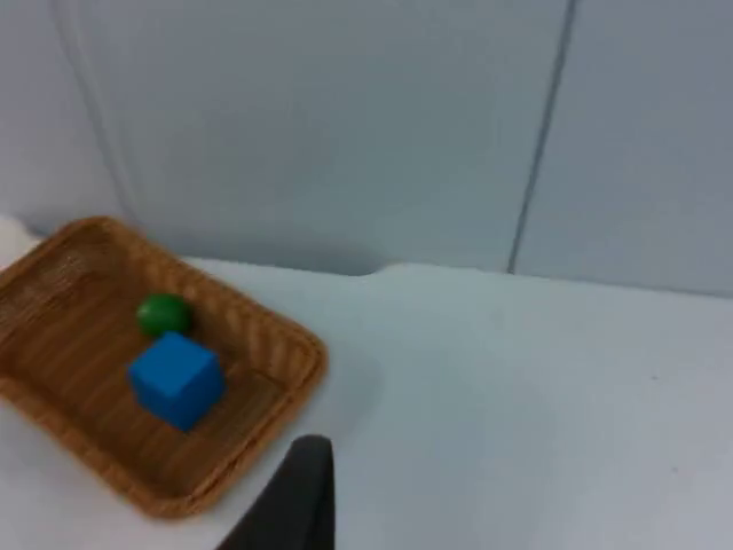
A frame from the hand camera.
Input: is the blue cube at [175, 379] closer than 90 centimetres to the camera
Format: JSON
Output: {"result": true}
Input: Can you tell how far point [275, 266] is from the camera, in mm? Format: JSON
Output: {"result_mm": 747}
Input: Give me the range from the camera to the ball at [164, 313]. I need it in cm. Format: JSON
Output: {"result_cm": 61.2}
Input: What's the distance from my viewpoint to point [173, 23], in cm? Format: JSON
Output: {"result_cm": 53.9}
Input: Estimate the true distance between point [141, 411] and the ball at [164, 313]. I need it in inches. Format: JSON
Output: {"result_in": 3.4}
